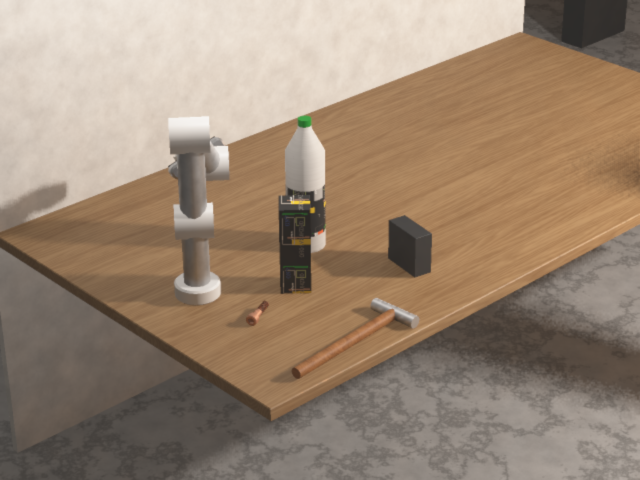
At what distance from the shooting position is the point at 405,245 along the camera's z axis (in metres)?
3.37

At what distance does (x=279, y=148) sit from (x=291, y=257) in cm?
73.1

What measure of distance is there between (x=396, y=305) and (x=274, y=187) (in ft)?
2.03

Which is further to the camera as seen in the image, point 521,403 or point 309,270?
point 521,403

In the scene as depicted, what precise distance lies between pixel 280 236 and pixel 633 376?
1325 millimetres

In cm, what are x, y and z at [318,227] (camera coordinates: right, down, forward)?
(-0.3, -2.8, 345.1)

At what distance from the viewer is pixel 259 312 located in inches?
126.62

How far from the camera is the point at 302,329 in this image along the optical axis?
319.0cm

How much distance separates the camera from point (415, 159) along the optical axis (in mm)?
3889

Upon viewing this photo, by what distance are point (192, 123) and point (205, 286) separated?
14.95 inches

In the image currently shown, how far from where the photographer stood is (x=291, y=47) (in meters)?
4.01

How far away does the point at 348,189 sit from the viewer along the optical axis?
3.75 m

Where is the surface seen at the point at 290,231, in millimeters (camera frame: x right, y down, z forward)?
(-62, -18, 3243)

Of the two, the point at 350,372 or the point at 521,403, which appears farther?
the point at 521,403

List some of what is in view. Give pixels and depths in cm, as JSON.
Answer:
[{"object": "bolt", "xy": [256, 314], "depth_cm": 320.0}, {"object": "box", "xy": [410, 246], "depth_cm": 335.1}]

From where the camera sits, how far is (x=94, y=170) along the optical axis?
369.9 centimetres

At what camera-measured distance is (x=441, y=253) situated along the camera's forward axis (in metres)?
3.47
